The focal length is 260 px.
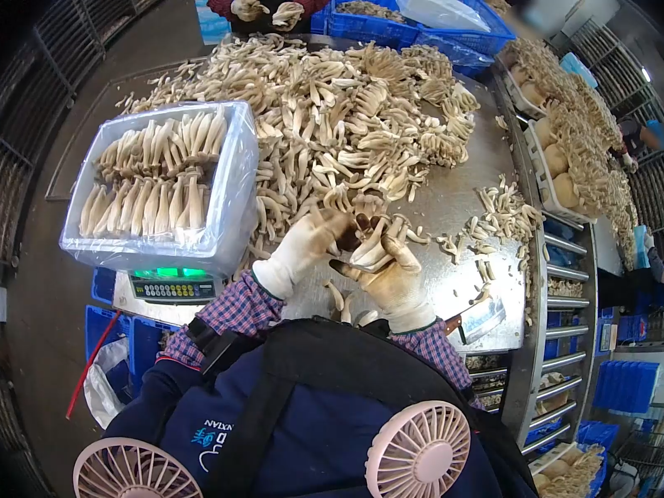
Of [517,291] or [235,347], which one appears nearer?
[235,347]

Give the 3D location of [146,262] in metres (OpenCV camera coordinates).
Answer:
(-0.442, 0.026, 0.492)

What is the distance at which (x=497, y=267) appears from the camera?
69.5 centimetres

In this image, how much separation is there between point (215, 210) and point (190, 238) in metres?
0.06

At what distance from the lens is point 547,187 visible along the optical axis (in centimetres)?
74.0

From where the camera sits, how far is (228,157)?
15.11 inches

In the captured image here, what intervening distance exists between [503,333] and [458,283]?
0.26 metres

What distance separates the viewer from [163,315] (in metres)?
0.55

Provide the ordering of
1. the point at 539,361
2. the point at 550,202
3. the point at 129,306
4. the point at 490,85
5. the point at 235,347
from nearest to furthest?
1. the point at 235,347
2. the point at 129,306
3. the point at 539,361
4. the point at 550,202
5. the point at 490,85

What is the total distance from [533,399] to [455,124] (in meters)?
1.02

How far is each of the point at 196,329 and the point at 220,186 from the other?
0.712 ft

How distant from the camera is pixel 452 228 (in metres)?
0.69

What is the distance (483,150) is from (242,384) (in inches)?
41.19

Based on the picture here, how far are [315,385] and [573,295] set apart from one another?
4.556ft

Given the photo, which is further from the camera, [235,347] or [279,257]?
[279,257]

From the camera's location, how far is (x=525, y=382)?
0.61 meters

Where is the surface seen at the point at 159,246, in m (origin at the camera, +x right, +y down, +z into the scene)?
(-0.265, -0.008, 0.328)

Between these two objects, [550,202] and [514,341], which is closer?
[514,341]

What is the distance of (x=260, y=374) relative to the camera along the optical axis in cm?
19.1

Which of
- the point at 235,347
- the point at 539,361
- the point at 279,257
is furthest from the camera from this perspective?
the point at 539,361

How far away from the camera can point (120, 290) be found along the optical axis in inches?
20.92

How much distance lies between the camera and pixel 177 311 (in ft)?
1.80

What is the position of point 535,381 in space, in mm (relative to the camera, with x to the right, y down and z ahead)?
(695, 452, 579)
